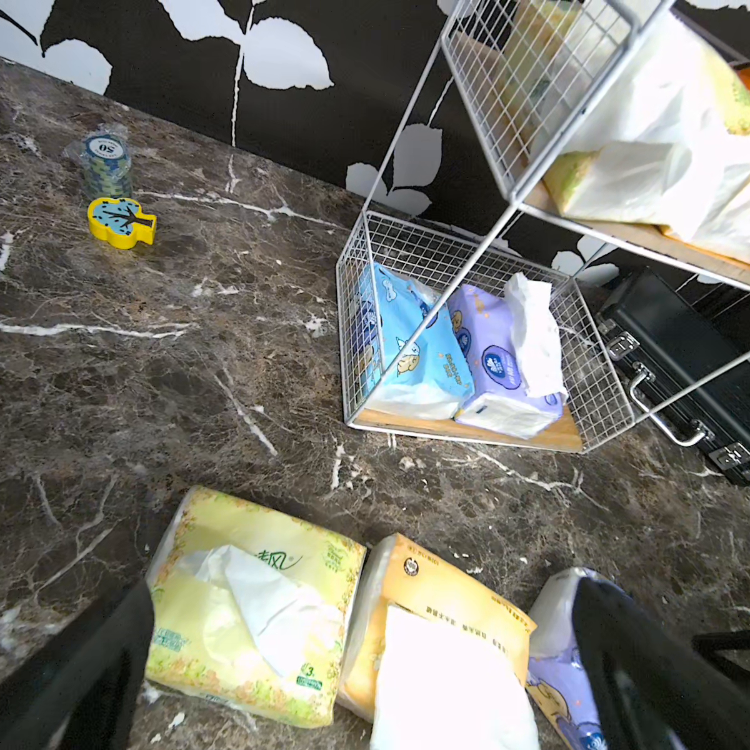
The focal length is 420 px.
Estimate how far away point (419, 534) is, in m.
0.363
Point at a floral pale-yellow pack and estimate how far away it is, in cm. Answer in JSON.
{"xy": [204, 657], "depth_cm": 21.8}
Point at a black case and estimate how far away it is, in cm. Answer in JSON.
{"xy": [666, 347], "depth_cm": 59.8}
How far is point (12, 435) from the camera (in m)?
0.280
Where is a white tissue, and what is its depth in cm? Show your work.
Position in the image: (529, 295)
Edge pixels: (524, 275), (546, 396)
Size in the image = √((546 − 524)² + (396 − 275)²) = 123 px
Physical size ≈ 12.2 cm
Depth = focal length × physical size ÷ size in the image = 420 × 12.2 ÷ 123 = 41.7 cm
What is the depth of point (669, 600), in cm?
44.0
